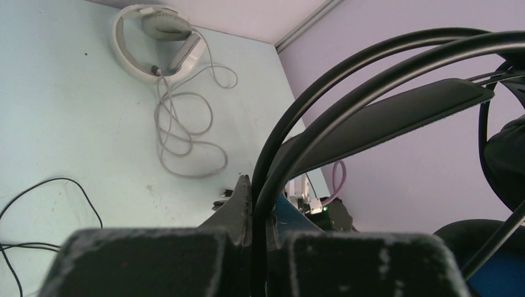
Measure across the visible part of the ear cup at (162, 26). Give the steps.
Actual span ≈ 11.2 cm
Endpoints: (142, 26), (190, 26)
Span in the image = 190 − 142 = 48 px
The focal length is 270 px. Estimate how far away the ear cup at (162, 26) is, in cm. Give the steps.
Depth = focal length × actual span / span in the image = 270 × 11.2 / 48 = 63.0 cm
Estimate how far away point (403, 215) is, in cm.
83.6
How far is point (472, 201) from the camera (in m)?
0.710
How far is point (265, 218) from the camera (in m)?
0.089
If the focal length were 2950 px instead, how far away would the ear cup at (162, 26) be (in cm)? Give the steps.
Depth = focal length × actual span / span in the image = 2950 × 11.2 / 48 = 688.3 cm
